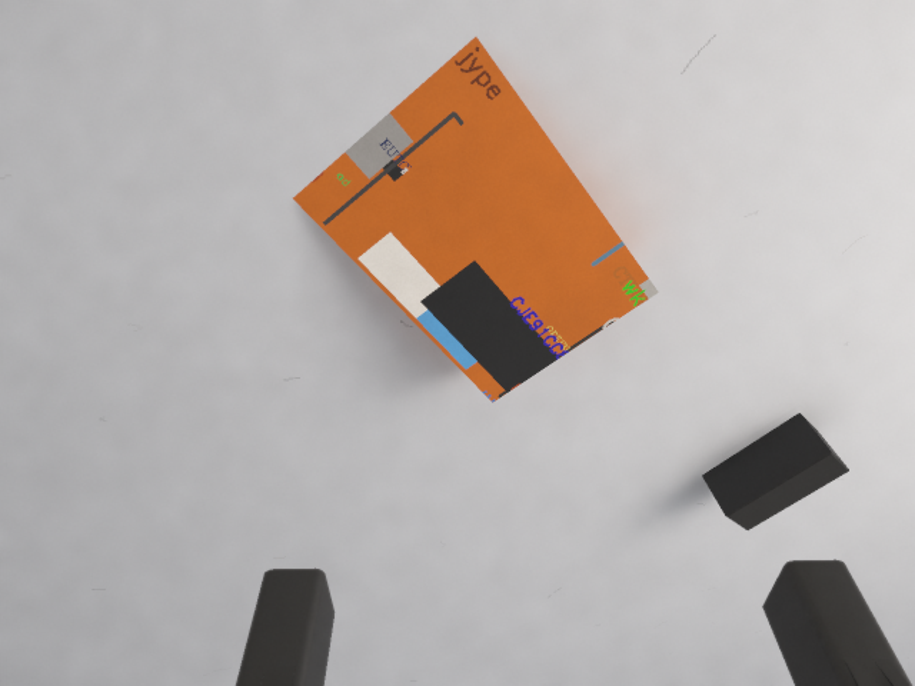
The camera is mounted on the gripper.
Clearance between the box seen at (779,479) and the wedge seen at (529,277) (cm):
15.9
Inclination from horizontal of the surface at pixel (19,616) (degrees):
0
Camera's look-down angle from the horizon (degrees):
48
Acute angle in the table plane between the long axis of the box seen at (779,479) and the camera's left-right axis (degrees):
44
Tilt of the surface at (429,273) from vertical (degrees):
78
